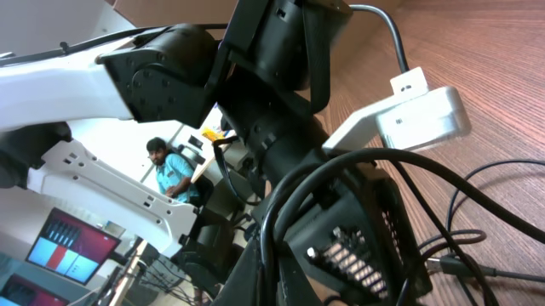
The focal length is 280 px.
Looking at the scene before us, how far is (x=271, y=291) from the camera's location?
0.072 meters

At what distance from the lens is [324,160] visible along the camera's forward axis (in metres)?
0.152

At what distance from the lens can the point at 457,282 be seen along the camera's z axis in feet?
0.769

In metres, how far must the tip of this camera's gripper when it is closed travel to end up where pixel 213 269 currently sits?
0.302

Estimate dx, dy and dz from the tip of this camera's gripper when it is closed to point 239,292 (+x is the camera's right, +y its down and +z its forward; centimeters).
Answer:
(-0.6, -0.4, -3.5)

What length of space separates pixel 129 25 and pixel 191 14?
5.808ft

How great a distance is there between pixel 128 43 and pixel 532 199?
0.344 meters

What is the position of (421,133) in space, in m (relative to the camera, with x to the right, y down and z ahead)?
(0.078, -0.010, 0.142)

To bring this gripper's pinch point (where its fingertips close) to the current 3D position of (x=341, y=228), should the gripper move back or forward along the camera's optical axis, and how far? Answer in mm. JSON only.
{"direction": "forward", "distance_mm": 52}

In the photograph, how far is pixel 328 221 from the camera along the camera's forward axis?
0.149 m

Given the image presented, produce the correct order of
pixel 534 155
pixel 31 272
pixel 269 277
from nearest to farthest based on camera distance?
pixel 269 277 < pixel 534 155 < pixel 31 272

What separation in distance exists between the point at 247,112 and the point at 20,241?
3.891 metres

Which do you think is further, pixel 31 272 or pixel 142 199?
pixel 31 272

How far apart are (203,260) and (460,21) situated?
0.547 meters

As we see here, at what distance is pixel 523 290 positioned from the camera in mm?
199

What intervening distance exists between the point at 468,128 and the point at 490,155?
0.190 meters

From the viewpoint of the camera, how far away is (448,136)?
0.446 feet

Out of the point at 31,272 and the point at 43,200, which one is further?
the point at 43,200

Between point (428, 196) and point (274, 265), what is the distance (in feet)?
0.955

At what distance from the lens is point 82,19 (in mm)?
2139

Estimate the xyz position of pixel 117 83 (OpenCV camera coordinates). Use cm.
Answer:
(-11.5, -5.2, 20.8)

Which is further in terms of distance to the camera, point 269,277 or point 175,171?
point 175,171

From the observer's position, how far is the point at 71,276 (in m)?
1.573

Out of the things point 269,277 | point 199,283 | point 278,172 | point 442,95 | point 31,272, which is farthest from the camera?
point 31,272

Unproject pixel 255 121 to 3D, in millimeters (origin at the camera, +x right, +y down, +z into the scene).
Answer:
(-10, -23, 199)

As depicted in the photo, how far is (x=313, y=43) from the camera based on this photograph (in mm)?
167

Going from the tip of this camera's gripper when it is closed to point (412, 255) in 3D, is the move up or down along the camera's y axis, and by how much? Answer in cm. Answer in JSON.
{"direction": "down", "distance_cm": 3.1}
